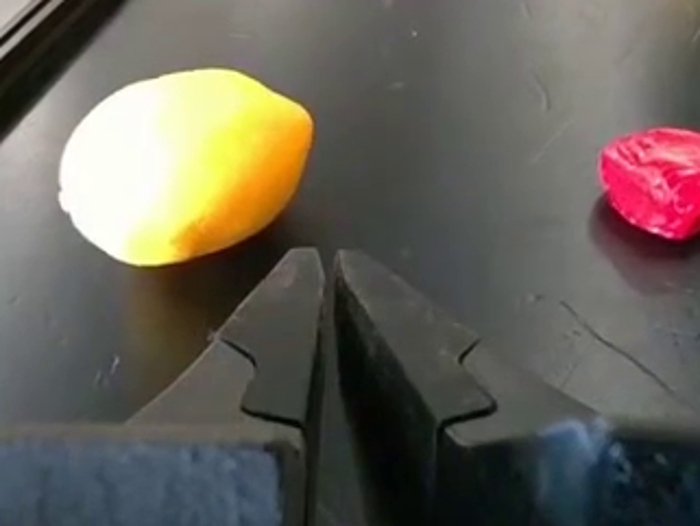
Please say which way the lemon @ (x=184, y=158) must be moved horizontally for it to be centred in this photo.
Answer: right
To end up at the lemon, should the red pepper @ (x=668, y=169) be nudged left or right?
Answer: left
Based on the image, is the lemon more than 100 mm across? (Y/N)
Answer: N
